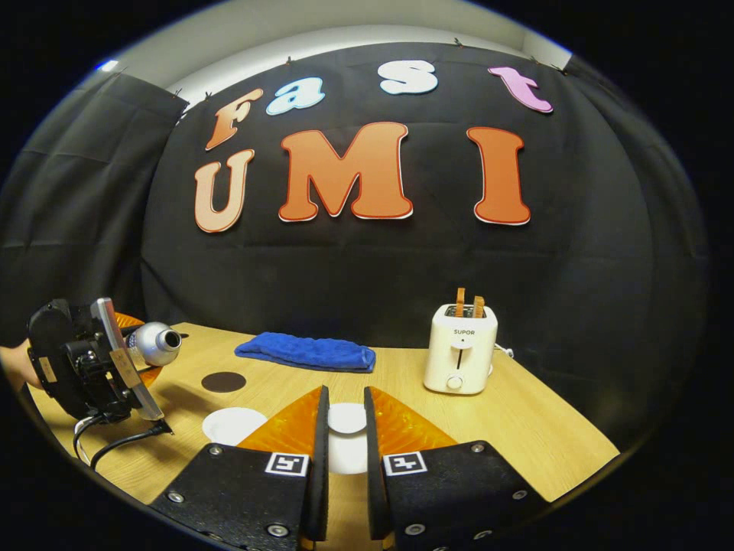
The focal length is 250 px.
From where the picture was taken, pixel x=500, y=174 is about 0.489 meters away.
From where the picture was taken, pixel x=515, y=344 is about 0.544 meters away.
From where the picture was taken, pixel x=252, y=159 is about 0.698 meters away.
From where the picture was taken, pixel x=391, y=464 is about 0.060 meters away.
